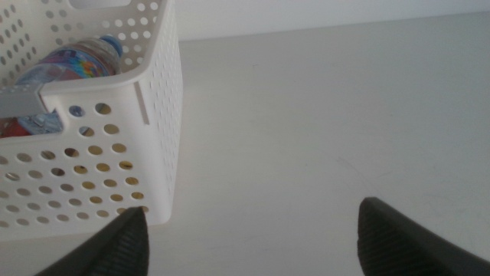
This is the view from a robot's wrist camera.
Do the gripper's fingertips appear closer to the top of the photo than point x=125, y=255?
Yes.
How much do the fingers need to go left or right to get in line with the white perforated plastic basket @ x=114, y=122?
For the white perforated plastic basket @ x=114, y=122: 8.1 cm left.
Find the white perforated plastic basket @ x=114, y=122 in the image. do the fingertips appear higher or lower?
In the image, the fingertips appear lower than the white perforated plastic basket @ x=114, y=122.
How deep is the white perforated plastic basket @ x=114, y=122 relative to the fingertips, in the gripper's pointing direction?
9.6 cm from the fingertips.
